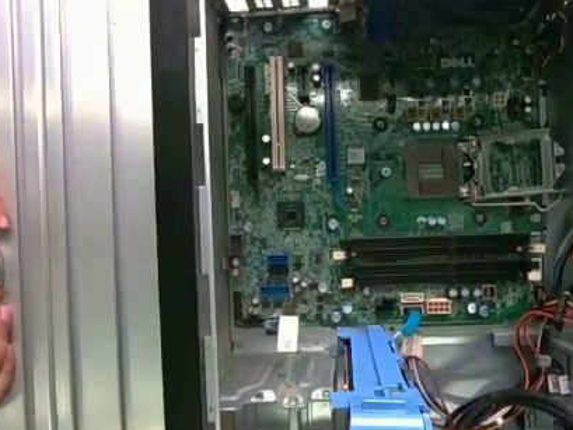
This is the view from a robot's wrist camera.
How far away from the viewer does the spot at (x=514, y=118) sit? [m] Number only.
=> 0.422
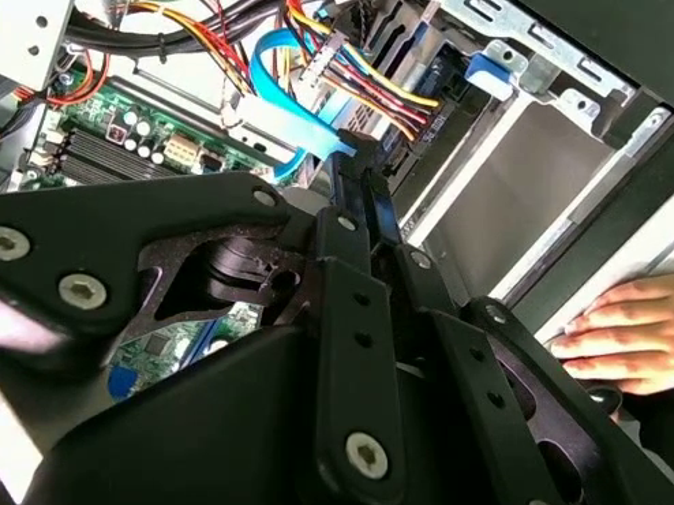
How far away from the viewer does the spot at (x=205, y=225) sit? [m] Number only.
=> 0.096
